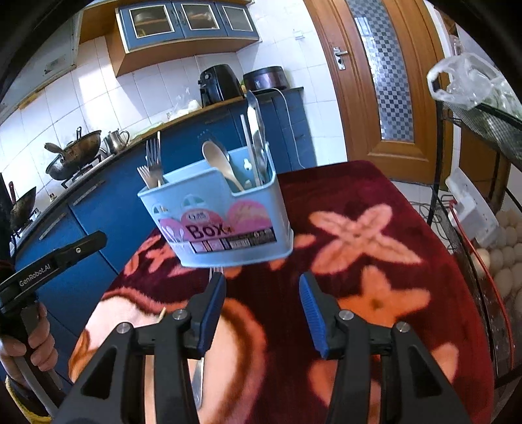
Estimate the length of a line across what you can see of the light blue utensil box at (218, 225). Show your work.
Actual span ≈ 15.7 cm
Endpoints: (200, 161), (230, 266)
Apparent span = √((230 - 200)² + (266 - 161)²) = 109 px
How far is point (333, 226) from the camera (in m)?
0.283
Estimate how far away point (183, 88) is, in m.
1.099
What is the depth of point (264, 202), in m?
0.222
